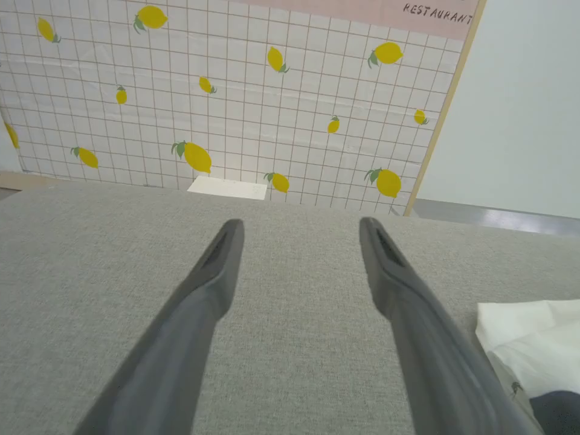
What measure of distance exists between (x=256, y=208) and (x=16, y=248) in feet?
0.834

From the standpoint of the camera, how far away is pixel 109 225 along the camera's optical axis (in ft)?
1.076

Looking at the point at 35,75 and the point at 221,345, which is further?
the point at 35,75

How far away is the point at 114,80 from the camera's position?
776mm

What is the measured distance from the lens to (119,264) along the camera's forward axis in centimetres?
27.4

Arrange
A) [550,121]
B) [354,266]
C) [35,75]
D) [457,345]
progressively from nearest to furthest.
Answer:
[457,345] → [354,266] → [35,75] → [550,121]

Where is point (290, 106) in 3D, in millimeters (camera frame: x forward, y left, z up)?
(805, -2, 309)

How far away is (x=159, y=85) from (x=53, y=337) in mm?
751

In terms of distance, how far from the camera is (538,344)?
201mm

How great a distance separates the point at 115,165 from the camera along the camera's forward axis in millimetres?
915

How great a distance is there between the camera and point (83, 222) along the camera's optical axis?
1.077 ft

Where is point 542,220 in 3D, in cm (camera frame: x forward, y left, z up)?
(118.4, -103.4, -1.1)

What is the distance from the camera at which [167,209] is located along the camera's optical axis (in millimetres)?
367

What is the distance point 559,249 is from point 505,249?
104mm

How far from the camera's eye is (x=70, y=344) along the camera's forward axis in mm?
203

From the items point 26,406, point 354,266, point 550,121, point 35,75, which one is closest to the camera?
point 26,406

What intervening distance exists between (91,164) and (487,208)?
1435 millimetres

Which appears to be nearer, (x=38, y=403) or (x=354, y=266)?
(x=38, y=403)

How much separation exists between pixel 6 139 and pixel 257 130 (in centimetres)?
78.5

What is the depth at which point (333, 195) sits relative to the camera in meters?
0.949

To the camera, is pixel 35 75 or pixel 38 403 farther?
pixel 35 75

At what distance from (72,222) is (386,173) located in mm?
802

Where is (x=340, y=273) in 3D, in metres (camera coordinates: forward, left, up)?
(0.294, -0.049, -0.055)
